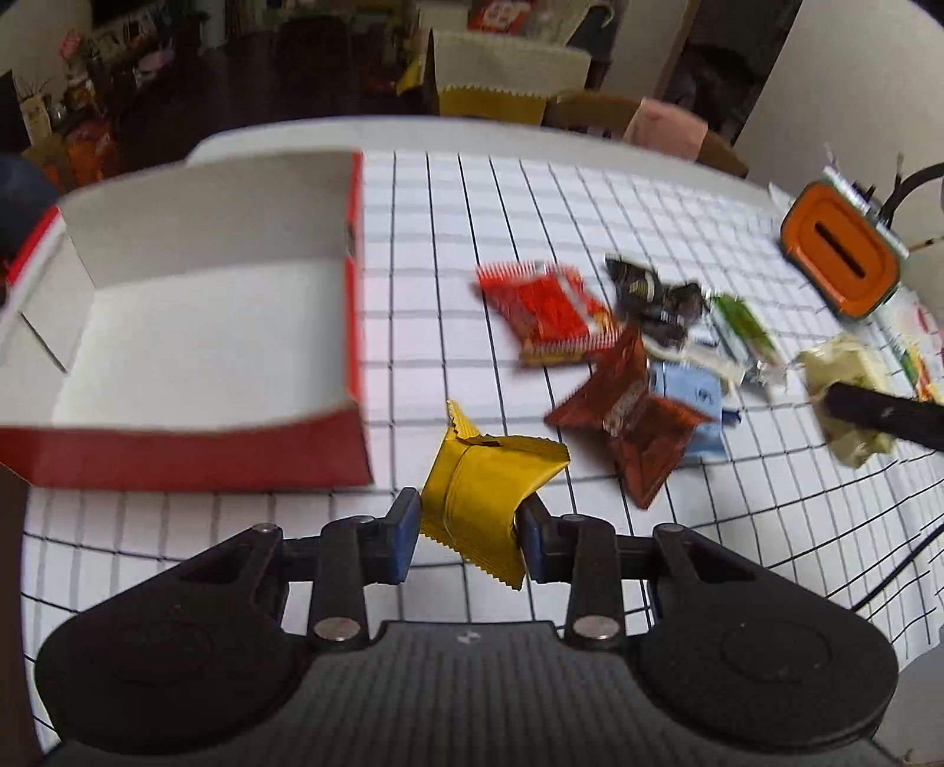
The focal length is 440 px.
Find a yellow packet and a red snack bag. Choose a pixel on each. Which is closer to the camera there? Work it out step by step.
Yellow packet: pixel (479, 478), depth ≈ 13.9 cm
Red snack bag: pixel (647, 429), depth ≈ 25.7 cm
Depths: 13.9 < 25.7
Closer: yellow packet
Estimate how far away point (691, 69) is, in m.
2.457
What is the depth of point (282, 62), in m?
2.342
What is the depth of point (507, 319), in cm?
34.7
